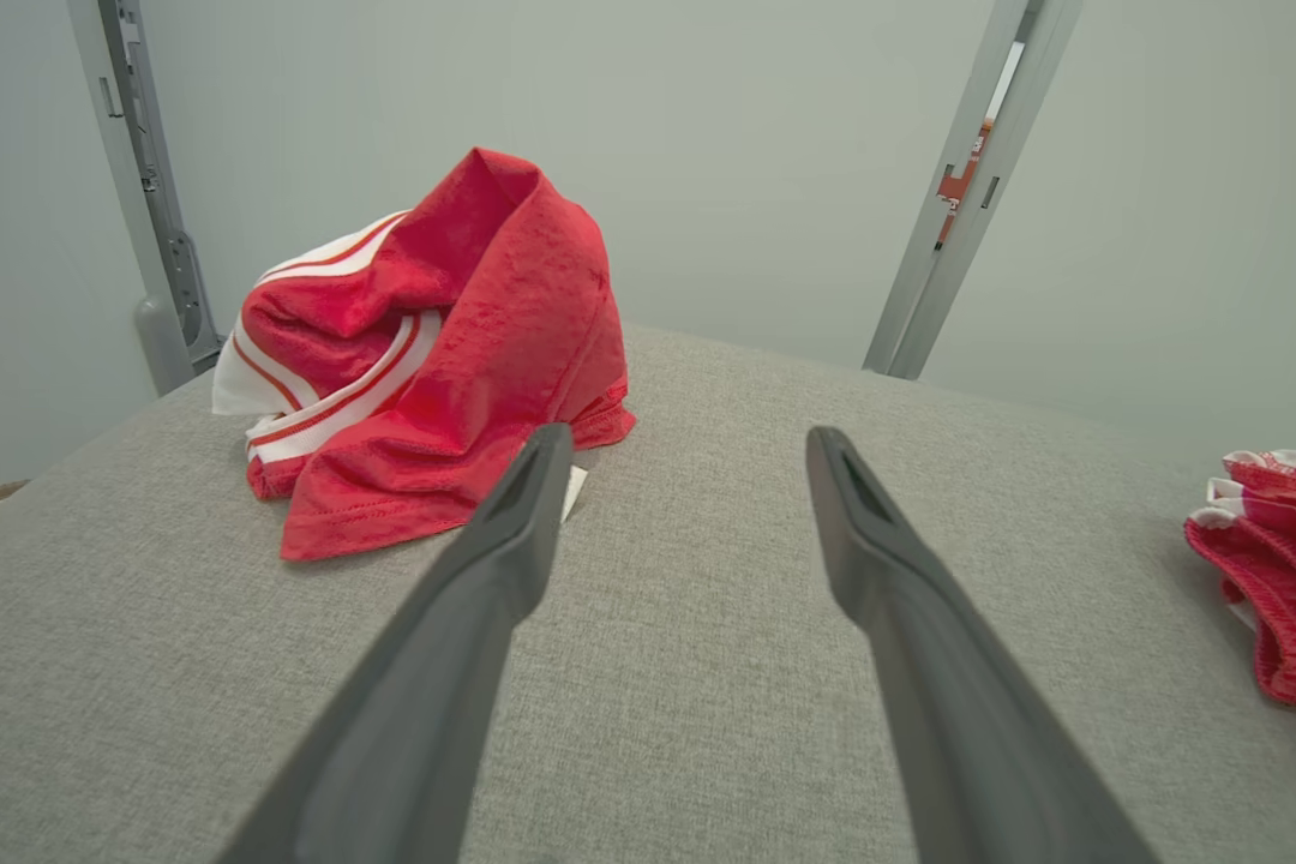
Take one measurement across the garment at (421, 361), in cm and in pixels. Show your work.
Physical span ≈ 16.8 cm
Edge pixels: (247, 454), (606, 263)
Apparent span = √((606 − 247)² + (454 − 263)²) = 407 px
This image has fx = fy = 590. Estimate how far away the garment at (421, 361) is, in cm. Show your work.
Distance = focal length × physical span ÷ apparent span = 590 × 16.8 ÷ 407 = 24.4 cm
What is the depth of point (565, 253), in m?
0.231
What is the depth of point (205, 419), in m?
0.303
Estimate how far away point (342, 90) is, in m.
0.683
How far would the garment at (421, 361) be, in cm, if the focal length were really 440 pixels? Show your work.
Distance = focal length × physical span ÷ apparent span = 440 × 16.8 ÷ 407 = 18.2 cm
